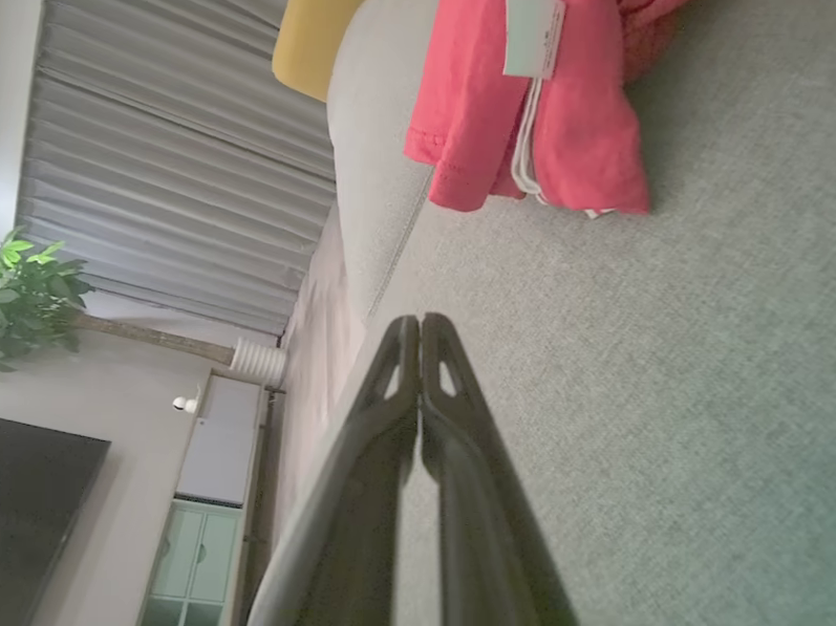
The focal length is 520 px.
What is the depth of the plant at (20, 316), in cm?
310.8
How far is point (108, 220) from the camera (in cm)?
372.9
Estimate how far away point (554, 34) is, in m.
0.171
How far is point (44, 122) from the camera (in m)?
3.363
